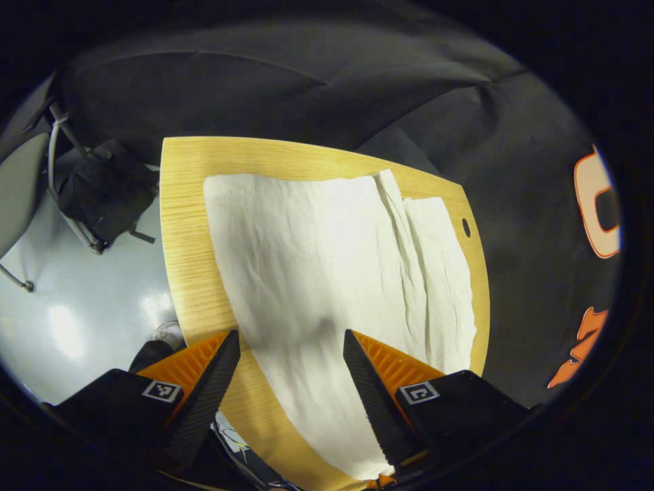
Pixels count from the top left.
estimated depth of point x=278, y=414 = 136 mm
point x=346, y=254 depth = 211 mm
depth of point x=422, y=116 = 478 mm
